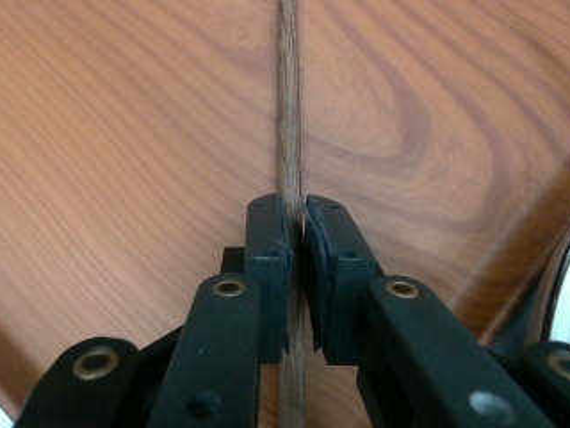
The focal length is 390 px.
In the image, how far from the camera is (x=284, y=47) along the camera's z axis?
129 mm

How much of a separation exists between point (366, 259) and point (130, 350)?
44mm

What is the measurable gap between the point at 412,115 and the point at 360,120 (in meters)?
0.02

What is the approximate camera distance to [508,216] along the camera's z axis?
0.401 ft

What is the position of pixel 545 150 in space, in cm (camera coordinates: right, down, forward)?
(8.3, -2.0, 12.9)

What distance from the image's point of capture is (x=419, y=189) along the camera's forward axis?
0.399 ft

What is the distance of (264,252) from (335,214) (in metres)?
0.02

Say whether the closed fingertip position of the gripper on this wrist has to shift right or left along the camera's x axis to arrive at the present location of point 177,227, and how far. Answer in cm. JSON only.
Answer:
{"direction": "left", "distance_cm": 3.3}

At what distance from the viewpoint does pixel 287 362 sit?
0.09 meters

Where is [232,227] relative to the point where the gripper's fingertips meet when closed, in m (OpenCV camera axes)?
(-0.017, -0.003, 0.001)

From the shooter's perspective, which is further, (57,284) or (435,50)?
(435,50)

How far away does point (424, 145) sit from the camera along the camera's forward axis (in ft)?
0.41

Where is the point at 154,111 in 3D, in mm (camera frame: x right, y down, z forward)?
(-42, -33, 121)

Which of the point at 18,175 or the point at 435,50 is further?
the point at 435,50

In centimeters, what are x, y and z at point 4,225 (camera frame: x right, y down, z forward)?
(-8.2, 0.3, 10.7)

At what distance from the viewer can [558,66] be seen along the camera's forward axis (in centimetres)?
13.8

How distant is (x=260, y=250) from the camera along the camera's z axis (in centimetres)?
7.7

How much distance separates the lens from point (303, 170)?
0.12 meters

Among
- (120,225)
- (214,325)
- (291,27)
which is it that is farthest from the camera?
(291,27)

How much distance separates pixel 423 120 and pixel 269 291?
8.3 cm

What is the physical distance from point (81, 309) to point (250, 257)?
0.06 meters

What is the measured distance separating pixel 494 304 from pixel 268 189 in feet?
0.23

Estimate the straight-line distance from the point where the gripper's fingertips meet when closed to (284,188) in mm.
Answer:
14

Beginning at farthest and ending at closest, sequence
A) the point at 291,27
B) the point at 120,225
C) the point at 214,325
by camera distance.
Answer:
1. the point at 291,27
2. the point at 120,225
3. the point at 214,325

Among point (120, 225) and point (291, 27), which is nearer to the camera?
point (120, 225)

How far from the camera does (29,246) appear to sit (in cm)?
10.7

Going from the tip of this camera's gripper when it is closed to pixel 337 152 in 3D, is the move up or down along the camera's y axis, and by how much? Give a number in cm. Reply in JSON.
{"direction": "up", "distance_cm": 2.6}
